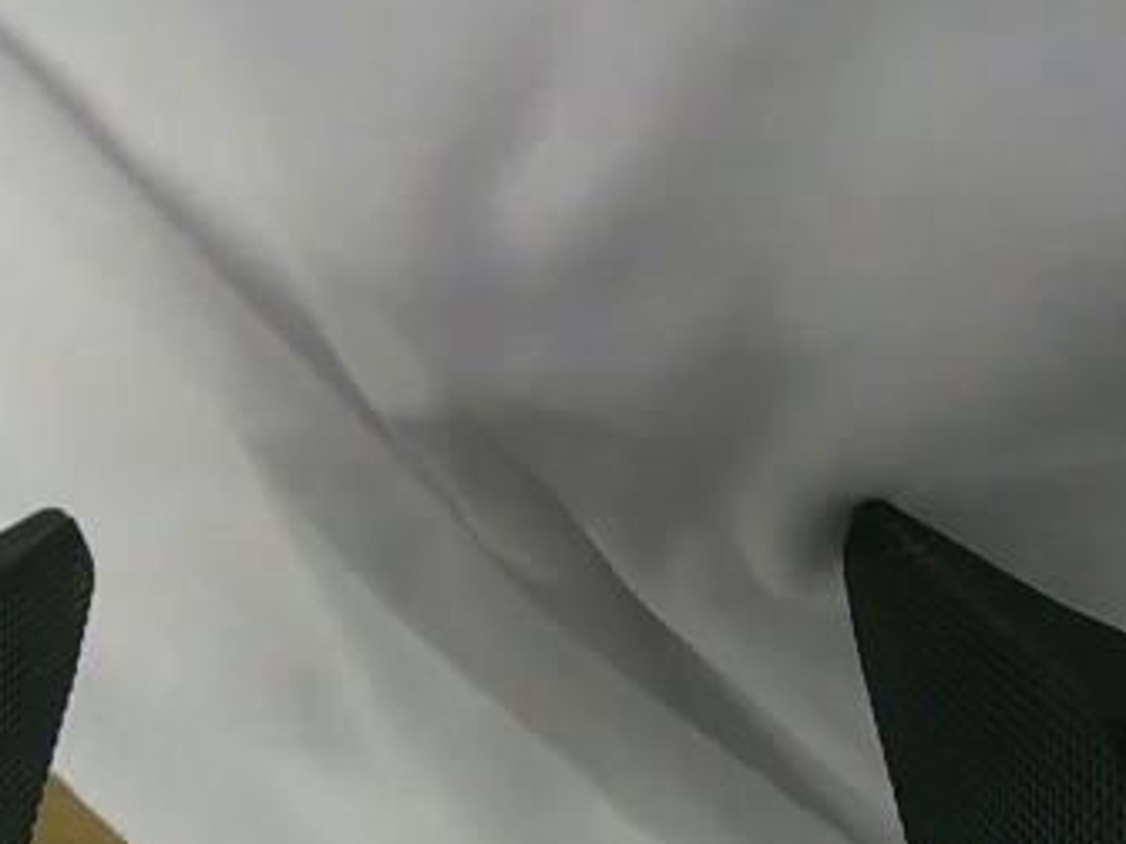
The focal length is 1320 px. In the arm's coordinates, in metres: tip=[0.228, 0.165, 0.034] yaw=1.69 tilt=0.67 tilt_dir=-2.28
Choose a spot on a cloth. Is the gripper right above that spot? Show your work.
Cloth: pixel (539, 122)
Going straight down, the gripper lands at: (542, 463)
Error right in the picture ≈ -0.001 m
Error up in the picture ≈ 0.042 m
Picture right, in the arm's axes = (cos(yaw), sin(yaw)) = (cos(1.69), sin(1.69)) = (-0.119, 0.993)
Picture up, in the arm's axes = (-sin(yaw), cos(yaw)) = (-0.993, -0.119)
Move = error right × picture right + error up × picture up = -0.001 × (-0.119, 0.993) + 0.042 × (-0.993, -0.119) = (-0.042, -0.006) m
Target = tip + move = (0.228, 0.165) + (-0.042, -0.006) = (0.186, 0.159) m
Distance to move = √((-0.042)² + (-0.006)²) = 0.042 m
Lined up (within 0.02 m)? 0.042 ≥ 0.02, so no
